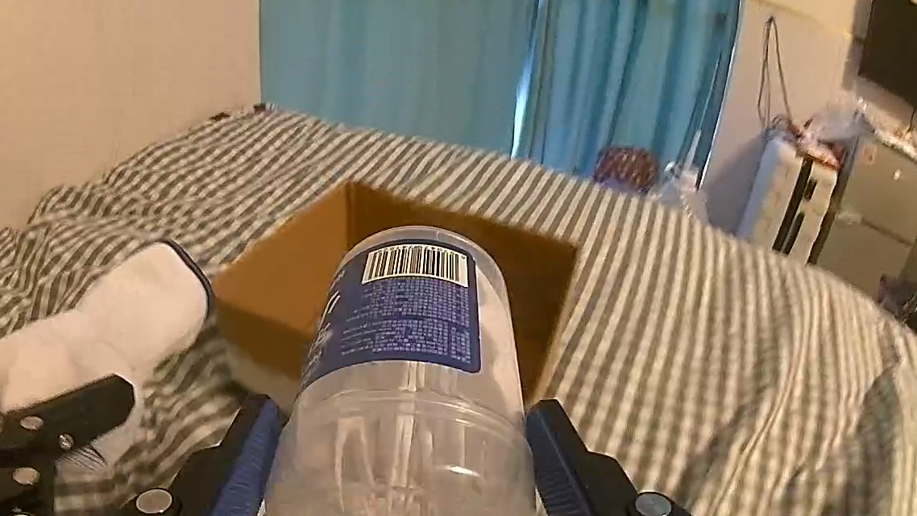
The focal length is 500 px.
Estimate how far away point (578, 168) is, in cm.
225.7
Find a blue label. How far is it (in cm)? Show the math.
Pixel: (402, 300)
Edge pixels: (322, 317), (477, 303)
Apparent size = sqrt((477 - 322)**2 + (317 - 303)**2) = 156 px
Real size ~ 4.1 cm
Distance from the camera = focal length * real size / apparent size = 500 * 4.1 / 156 = 13.1 cm
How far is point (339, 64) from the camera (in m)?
1.124
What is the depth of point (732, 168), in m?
1.750
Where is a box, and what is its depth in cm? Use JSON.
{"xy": [272, 289], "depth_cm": 36.7}
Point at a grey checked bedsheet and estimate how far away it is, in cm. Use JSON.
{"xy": [747, 388], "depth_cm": 34.6}
